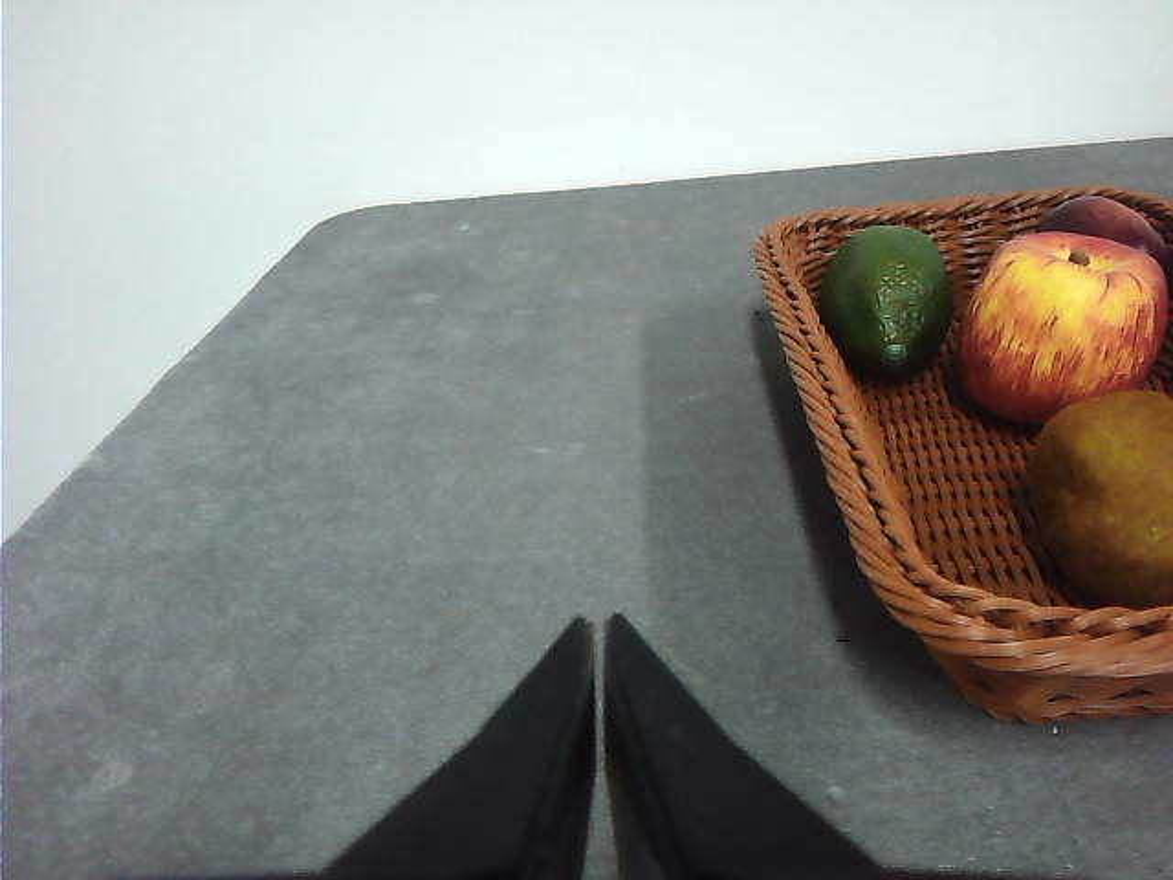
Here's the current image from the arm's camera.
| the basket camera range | 32 cm |
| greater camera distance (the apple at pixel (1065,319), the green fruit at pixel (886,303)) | The green fruit |
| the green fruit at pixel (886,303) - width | 6 cm |
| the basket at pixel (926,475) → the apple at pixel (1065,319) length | 7 cm |
